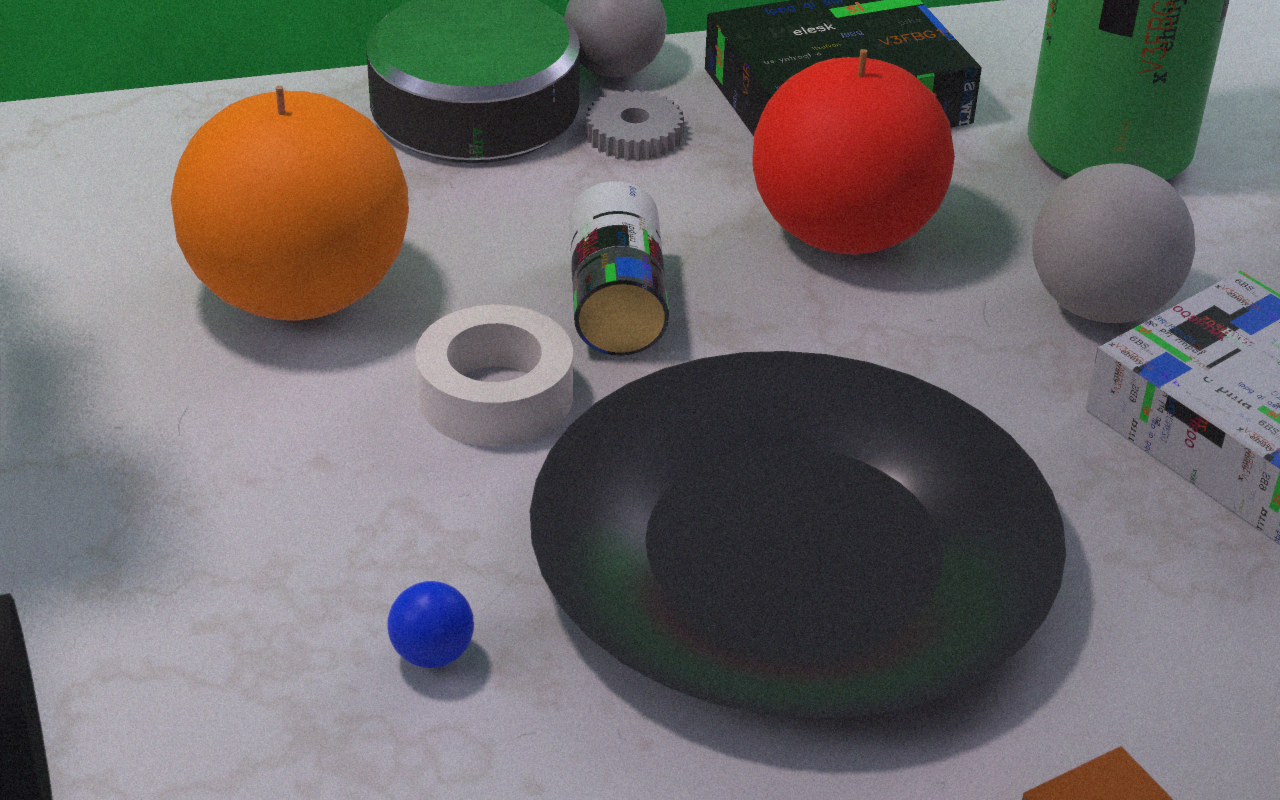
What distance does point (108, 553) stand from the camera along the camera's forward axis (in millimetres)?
657

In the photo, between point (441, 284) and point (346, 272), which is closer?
point (346, 272)

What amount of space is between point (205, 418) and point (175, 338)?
4.7 centimetres

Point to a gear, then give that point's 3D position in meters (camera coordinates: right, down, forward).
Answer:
[634,125], at (-0.002, -0.109, 0.839)

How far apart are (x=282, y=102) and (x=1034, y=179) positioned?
11.90 inches

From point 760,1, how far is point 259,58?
0.293m

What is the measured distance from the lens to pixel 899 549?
66.1 centimetres

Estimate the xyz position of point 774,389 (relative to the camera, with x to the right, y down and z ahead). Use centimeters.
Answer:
(4.5, -0.4, 70.8)

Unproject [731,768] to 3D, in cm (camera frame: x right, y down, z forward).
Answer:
(2.6, 10.4, 59.6)

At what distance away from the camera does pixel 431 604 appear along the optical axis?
1.997ft

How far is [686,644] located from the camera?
0.618m

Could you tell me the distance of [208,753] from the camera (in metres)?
0.596

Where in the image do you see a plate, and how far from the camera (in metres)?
(797, 534), 0.665 metres

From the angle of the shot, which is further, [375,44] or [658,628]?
[375,44]

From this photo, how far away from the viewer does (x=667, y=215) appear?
807 millimetres

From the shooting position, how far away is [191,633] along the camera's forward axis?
632 mm

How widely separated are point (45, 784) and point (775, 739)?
0.235 meters

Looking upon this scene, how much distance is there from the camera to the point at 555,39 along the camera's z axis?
838 mm

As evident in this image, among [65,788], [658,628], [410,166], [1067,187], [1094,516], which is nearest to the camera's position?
[65,788]
